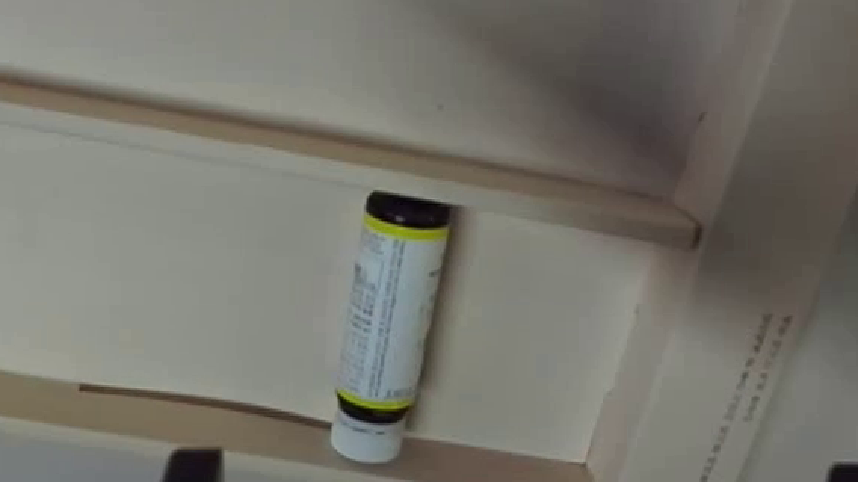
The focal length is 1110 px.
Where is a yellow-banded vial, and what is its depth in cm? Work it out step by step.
Pixel: (390, 310)
Edges: (345, 322), (428, 338)
Span in pixels = √((428 − 345)² + (338 − 322)²) = 85 px
True span ≈ 2.4 cm
Distance = focal length × true span / span in pixels = 1110 × 2.4 / 85 = 31.3 cm
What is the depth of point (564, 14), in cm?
29.0
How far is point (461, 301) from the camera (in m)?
0.32
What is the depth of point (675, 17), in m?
0.29
